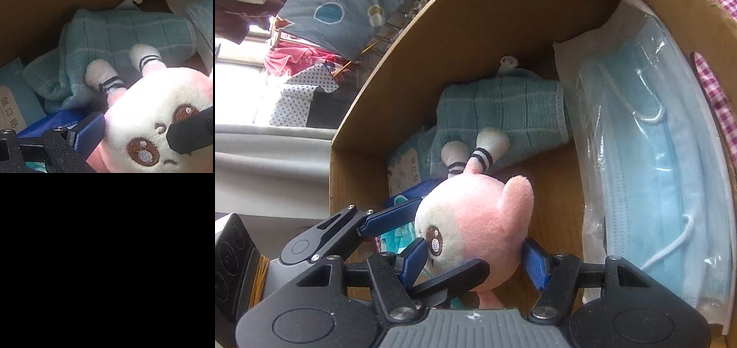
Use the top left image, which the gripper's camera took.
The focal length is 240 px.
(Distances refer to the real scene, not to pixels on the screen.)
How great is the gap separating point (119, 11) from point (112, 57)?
0.055 m

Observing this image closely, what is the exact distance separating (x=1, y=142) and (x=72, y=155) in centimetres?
3.1

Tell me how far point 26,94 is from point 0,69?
0.038 m

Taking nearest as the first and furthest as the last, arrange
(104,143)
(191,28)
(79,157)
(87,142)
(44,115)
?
1. (79,157)
2. (87,142)
3. (104,143)
4. (44,115)
5. (191,28)

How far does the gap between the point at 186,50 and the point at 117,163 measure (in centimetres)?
12.8

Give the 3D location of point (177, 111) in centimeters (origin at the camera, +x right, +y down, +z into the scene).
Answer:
(4.1, 1.5, 13.5)

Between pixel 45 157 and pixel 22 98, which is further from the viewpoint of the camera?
pixel 22 98

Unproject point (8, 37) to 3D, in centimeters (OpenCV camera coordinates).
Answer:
(-8.7, -3.9, 19.4)

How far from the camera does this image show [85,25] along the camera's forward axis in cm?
19.1

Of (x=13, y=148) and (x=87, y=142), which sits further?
(x=87, y=142)

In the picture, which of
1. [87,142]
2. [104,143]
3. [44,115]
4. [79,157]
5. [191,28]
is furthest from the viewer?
[191,28]

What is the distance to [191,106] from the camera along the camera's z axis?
0.456ft

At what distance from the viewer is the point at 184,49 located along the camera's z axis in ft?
0.690

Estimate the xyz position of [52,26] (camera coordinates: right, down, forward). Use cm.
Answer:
(-5.1, -5.3, 21.5)

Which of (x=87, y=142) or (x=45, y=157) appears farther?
(x=87, y=142)

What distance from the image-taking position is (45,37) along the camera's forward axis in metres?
0.221

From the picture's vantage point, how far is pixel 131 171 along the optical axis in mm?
133

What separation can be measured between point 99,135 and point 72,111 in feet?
0.185

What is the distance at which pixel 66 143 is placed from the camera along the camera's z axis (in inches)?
3.60

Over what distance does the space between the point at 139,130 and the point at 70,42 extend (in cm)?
9.4

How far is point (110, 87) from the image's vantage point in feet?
0.569

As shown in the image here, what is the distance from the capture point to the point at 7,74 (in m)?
0.209

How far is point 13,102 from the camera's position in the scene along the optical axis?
19.8cm
